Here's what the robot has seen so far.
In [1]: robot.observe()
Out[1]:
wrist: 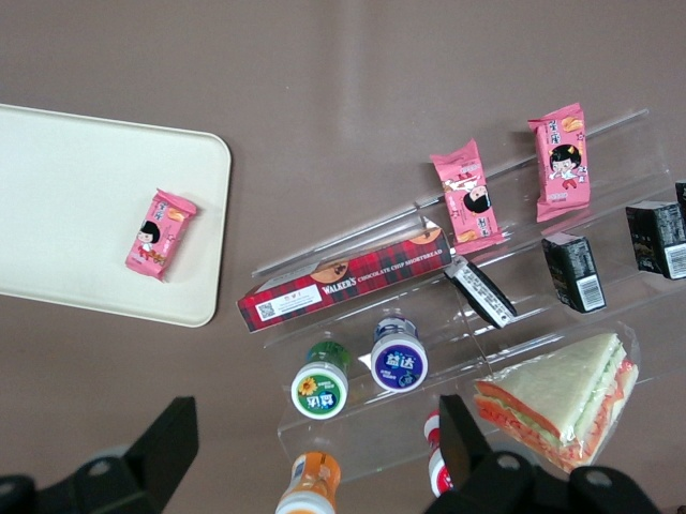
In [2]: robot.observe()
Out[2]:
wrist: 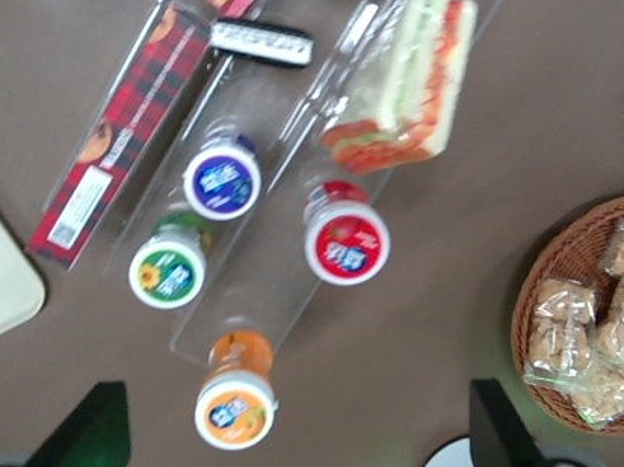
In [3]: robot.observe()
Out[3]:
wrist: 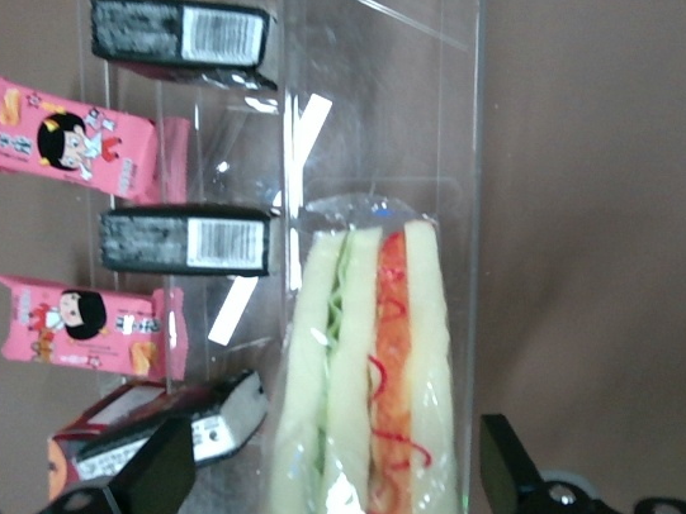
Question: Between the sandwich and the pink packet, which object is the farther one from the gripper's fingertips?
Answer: the pink packet

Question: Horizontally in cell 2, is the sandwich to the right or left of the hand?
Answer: right

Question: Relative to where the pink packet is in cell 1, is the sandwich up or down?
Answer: down

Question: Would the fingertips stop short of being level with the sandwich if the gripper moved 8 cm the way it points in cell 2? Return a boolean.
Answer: true

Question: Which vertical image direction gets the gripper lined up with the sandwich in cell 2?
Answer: up

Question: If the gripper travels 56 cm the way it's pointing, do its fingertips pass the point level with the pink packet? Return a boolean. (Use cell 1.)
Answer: true

